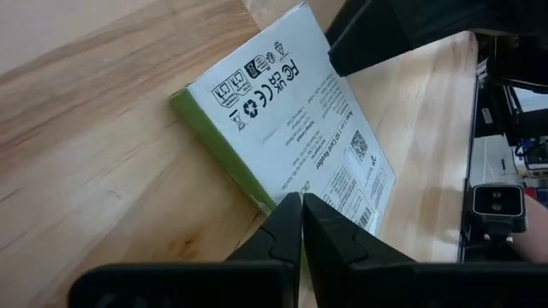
The spot at pixel (38, 33) is how far from the camera? -> 56 mm
Find the real distance, not the image one, between the spot at pixel (321, 127) and the spot at pixel (40, 119). -> 95 mm
The spot at pixel (342, 263) nearer to the lens than the spot at pixel (470, 16)? (Y/N) -> Y
How far is the spot at pixel (342, 263) away from the spot at pixel (318, 285)? -> 27 mm
